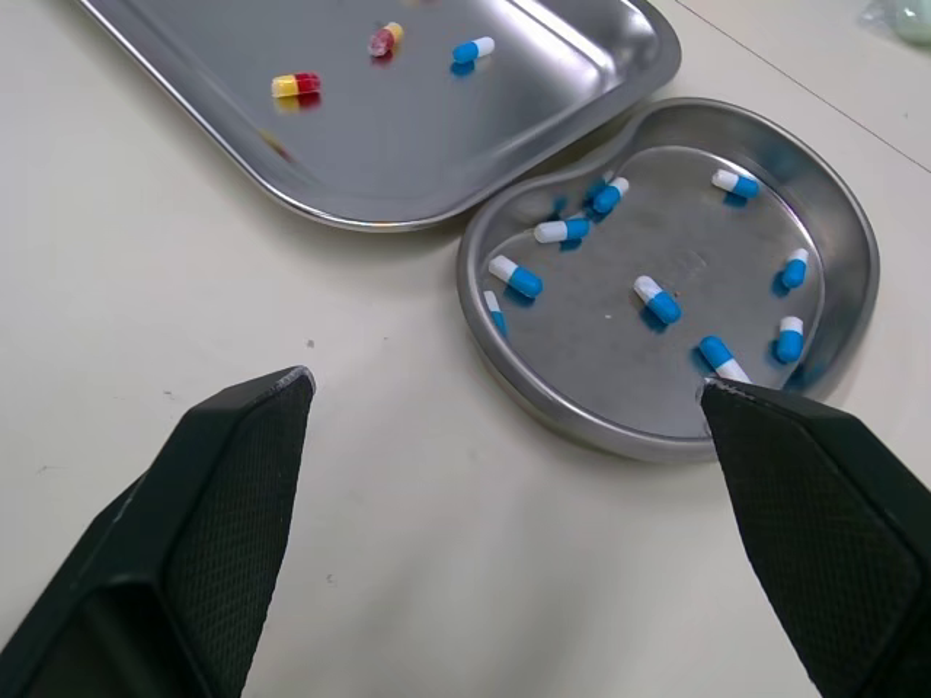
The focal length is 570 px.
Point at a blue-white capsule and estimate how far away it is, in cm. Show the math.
Position in the image: (661, 304)
Edge pixels: (637, 279), (677, 319)
Span in pixels = √((677 − 637)² + (319 − 279)²) = 57 px
Physical span ≈ 2.1 cm
Distance from the camera = focal length × physical span / span in pixels = 570 × 2.1 / 57 = 21.0 cm
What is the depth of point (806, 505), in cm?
7.2
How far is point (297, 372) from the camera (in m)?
0.096
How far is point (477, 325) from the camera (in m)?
0.166
